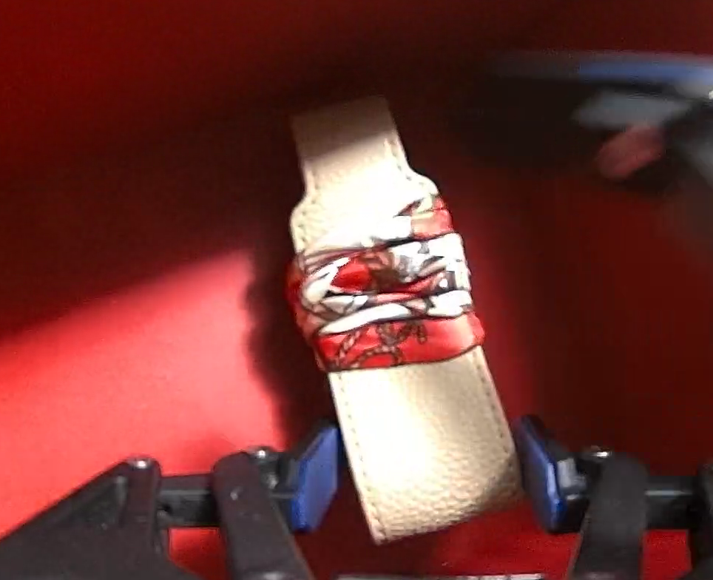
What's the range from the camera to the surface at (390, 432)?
132 mm, roughly.
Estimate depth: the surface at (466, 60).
It's 190 mm away.
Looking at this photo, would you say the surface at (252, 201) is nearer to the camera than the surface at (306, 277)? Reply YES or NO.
NO
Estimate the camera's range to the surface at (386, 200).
Approximately 142 mm.
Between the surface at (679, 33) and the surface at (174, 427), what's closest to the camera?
That's the surface at (679, 33).
